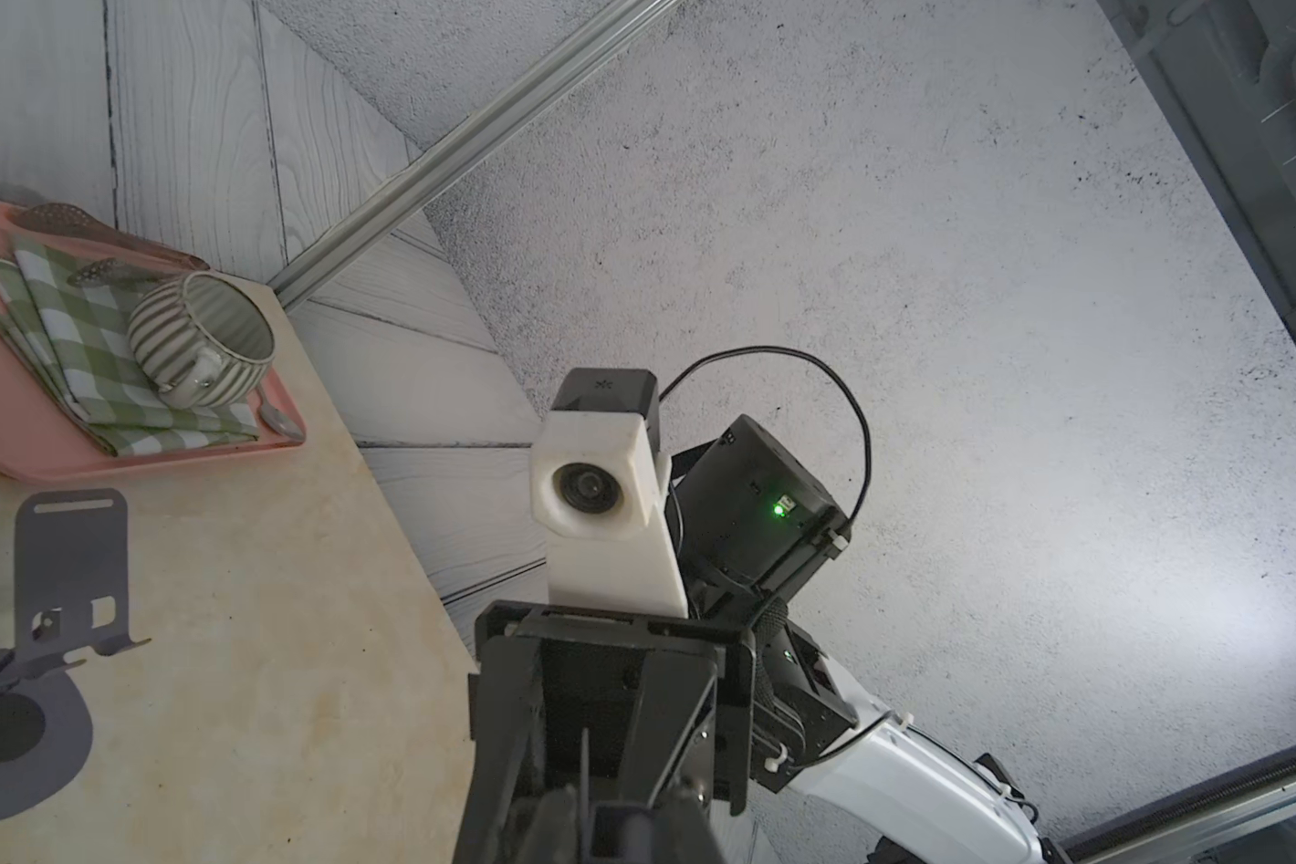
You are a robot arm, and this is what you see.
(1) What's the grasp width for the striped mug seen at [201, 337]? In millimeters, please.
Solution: 104
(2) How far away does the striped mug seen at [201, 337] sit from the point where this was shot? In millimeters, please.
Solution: 483
